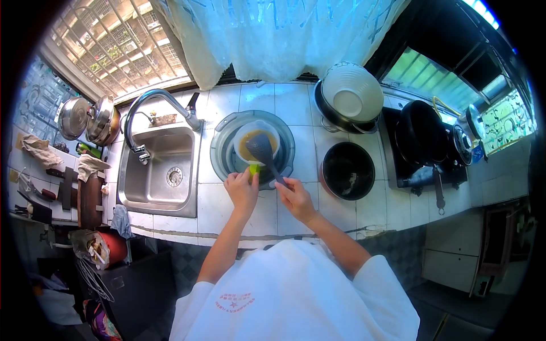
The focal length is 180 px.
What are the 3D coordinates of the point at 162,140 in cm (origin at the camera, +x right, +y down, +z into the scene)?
(-68.5, -21.0, 88.4)

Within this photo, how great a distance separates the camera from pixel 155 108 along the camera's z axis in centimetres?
67.7

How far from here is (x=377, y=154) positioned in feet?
2.12

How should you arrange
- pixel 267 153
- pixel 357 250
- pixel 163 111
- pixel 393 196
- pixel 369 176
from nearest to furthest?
pixel 357 250 → pixel 267 153 → pixel 369 176 → pixel 393 196 → pixel 163 111

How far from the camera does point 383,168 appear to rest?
632mm

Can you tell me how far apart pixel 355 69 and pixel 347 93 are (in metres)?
0.10

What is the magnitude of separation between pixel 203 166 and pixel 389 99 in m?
0.94

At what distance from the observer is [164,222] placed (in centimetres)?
58.2

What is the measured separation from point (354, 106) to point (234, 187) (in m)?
0.43

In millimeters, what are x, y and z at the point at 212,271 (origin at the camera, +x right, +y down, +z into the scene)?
(-145, 219, 337)

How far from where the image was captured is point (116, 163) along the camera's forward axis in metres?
0.62

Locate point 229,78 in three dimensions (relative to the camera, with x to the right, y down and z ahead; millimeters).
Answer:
(-196, -411, 639)

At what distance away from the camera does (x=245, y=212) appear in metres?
0.43

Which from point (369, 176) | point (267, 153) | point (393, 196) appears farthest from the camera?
point (393, 196)

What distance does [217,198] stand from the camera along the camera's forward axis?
23.80 inches

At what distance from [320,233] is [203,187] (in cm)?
43.8

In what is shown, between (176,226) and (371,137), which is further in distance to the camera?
(371,137)

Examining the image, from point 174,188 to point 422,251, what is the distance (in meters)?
2.23

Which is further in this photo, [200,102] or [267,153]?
[200,102]

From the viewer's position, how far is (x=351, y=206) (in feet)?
1.99

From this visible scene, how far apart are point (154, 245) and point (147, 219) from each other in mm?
593

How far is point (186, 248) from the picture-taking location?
121.2 centimetres

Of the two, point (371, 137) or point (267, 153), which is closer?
point (267, 153)
